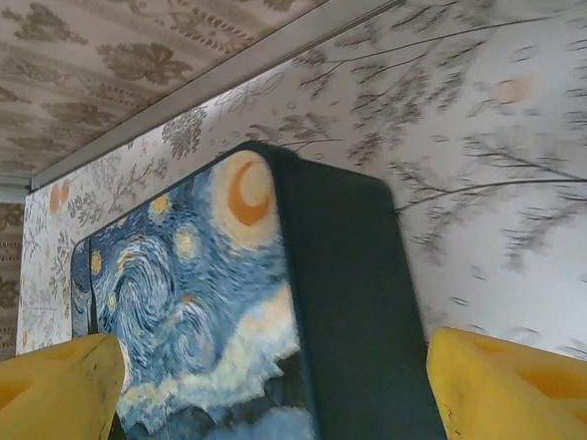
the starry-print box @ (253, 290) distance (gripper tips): 1.1 in.
